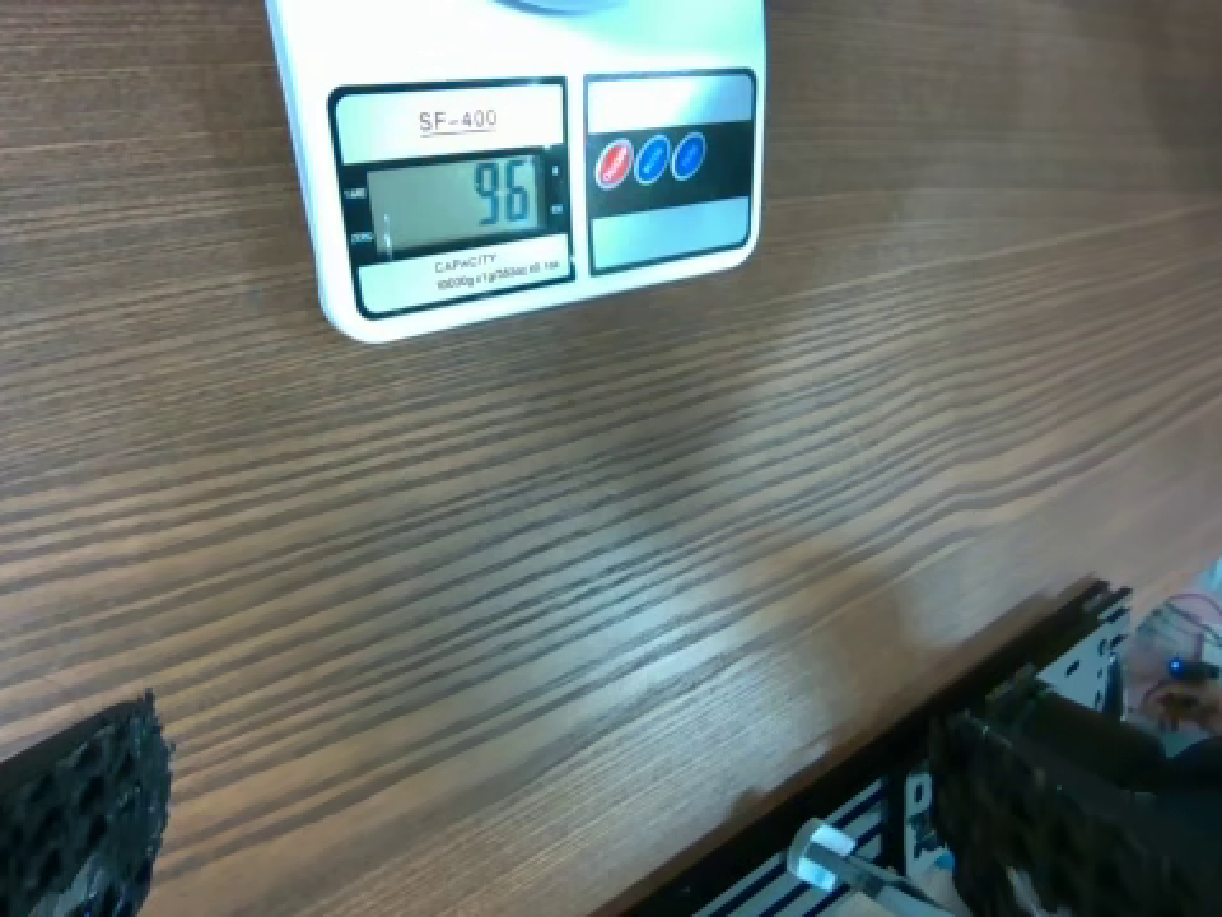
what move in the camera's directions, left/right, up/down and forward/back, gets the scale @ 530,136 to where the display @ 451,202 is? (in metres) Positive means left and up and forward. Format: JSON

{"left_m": 0.020, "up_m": -0.020, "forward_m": -0.007}

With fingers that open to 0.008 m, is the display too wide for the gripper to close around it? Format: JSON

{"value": true}

